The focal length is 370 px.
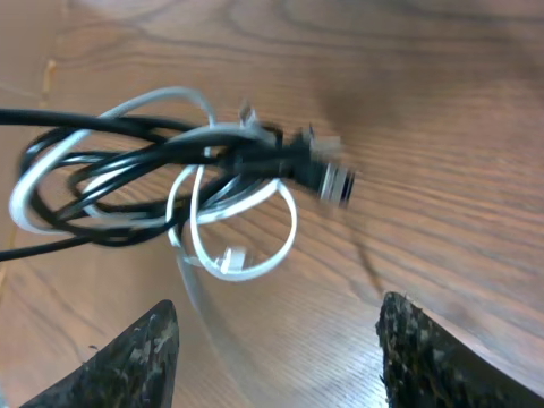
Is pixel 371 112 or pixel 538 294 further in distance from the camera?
pixel 371 112

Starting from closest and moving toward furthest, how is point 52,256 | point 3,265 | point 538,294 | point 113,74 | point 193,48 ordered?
1. point 538,294
2. point 193,48
3. point 113,74
4. point 52,256
5. point 3,265

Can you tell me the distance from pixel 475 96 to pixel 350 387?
22.5cm

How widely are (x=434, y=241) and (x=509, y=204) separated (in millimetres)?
50

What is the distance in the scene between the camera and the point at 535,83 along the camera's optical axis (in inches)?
8.89

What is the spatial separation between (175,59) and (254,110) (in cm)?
17.9

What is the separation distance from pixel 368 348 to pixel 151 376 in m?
0.228

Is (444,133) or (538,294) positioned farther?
(444,133)

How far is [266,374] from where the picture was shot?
32.4 cm

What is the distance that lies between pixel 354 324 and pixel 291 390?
8.3 cm

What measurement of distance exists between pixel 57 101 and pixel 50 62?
10.3 centimetres

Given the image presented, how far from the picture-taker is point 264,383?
1.063 feet

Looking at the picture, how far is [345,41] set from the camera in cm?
31.7

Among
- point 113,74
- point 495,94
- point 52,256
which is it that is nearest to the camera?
point 495,94

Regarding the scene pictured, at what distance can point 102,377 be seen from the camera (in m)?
0.061

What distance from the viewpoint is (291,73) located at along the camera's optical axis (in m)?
0.350

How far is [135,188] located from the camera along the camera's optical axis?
0.496 m

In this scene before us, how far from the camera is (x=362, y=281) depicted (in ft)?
0.918

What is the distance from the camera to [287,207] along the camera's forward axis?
333 millimetres

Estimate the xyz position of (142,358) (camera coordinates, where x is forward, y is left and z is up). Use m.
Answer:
(0.070, 0.025, -0.030)

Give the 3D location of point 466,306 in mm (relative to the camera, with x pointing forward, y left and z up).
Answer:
(234, -124, -65)

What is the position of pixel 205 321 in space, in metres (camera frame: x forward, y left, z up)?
(0.380, 0.068, -0.121)

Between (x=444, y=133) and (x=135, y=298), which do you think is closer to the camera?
(x=444, y=133)
